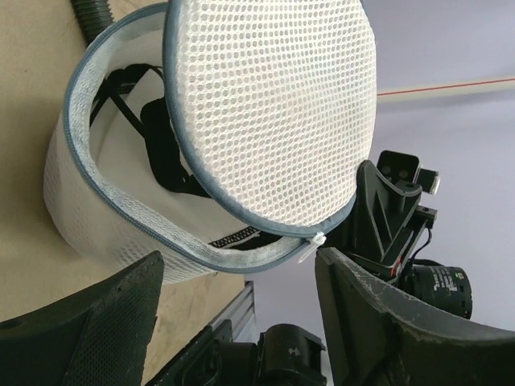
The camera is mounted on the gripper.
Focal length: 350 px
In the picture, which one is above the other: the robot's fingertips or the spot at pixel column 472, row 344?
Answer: the robot's fingertips
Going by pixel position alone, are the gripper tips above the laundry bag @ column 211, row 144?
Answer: no
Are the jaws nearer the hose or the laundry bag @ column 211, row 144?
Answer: laundry bag
